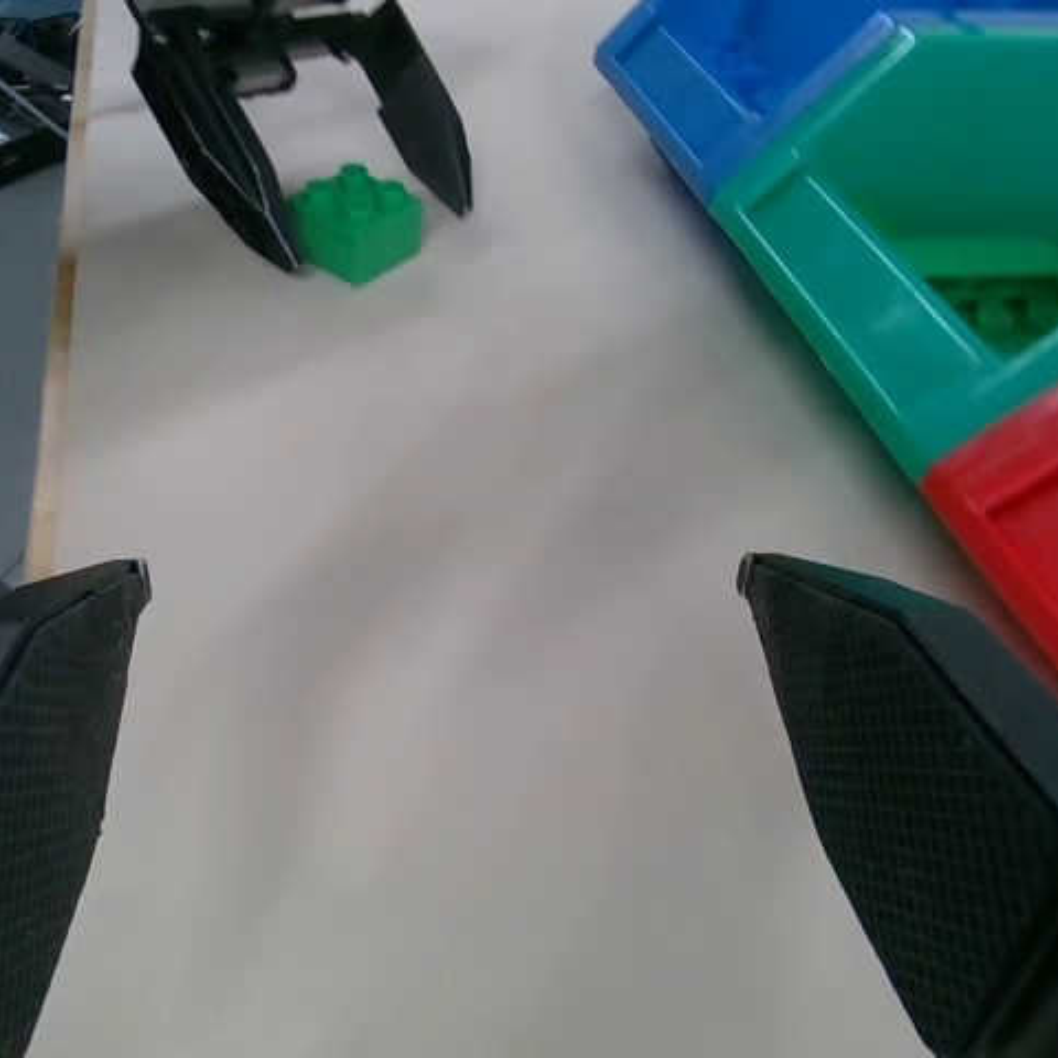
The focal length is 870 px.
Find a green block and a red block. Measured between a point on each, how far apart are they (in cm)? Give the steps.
Green block: at (360, 225), depth ≈ 26.6 cm
Red block: at (1030, 497), depth ≈ 17.8 cm
Difference across the image ≈ 16.7 cm
Depth difference = 26.6 − 17.8 = 8.8 cm
Total distance = √(difference across the image² + depth difference²) = √(16.7² + 8.8²) = 18.9 cm
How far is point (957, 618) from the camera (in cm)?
7.4
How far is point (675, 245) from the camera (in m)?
0.309
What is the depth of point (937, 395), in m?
0.199
